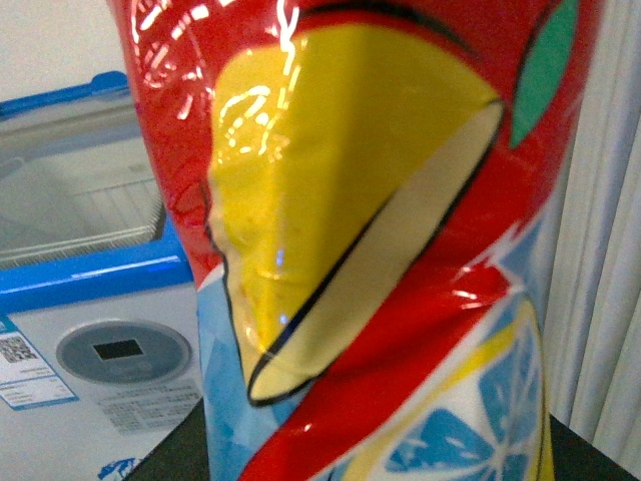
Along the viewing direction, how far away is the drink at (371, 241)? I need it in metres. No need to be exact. about 0.06 metres
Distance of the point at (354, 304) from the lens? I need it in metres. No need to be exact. about 0.06 metres
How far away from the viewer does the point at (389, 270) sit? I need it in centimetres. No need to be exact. about 7 centimetres
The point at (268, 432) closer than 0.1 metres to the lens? yes
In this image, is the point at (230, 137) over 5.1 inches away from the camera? no
